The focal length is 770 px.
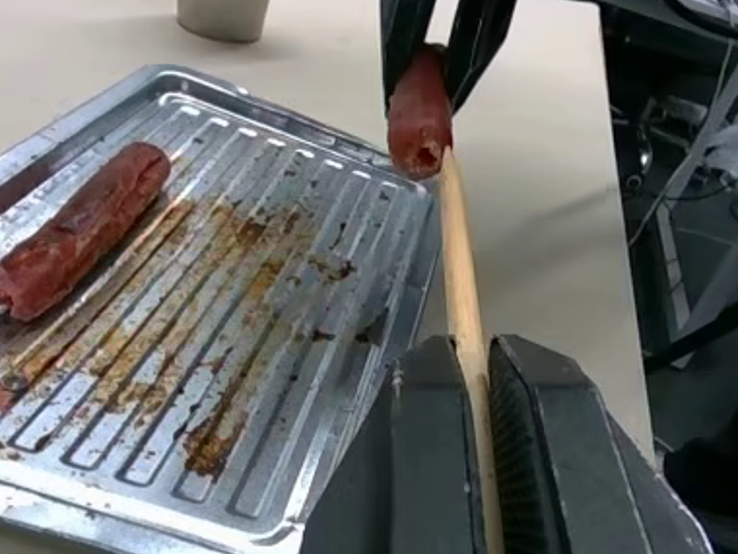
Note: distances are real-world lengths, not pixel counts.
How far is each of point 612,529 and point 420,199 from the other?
0.257 metres

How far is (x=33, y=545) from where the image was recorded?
0.153m

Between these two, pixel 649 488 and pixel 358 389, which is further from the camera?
pixel 358 389

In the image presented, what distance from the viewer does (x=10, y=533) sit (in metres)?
0.154

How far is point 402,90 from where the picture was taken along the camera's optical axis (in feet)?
0.789

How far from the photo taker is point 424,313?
0.247m

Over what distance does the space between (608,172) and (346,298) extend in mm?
228

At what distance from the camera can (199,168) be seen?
0.287 meters

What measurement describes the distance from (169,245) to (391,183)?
106 mm

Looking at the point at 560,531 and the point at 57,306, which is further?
the point at 57,306

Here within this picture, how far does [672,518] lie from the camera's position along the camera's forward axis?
0.207ft

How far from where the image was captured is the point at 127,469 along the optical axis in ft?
0.562

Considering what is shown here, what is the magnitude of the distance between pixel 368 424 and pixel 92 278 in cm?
16.6

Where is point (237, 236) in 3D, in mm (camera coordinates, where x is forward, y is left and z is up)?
(259, 43, 13)

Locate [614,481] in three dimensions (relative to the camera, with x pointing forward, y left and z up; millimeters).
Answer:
(65, -22, -18)

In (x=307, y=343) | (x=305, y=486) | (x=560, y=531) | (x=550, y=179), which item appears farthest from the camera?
(x=550, y=179)

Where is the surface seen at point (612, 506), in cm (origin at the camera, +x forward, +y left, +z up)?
(6.3, -2.1, -2.0)

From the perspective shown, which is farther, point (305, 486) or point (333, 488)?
point (305, 486)

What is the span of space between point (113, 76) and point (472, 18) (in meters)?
0.179

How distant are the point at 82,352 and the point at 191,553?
0.232 ft

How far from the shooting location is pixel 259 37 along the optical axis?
443 mm

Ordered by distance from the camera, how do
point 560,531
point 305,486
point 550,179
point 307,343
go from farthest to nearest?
point 550,179, point 307,343, point 305,486, point 560,531

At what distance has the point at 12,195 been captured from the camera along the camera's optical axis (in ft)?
0.801
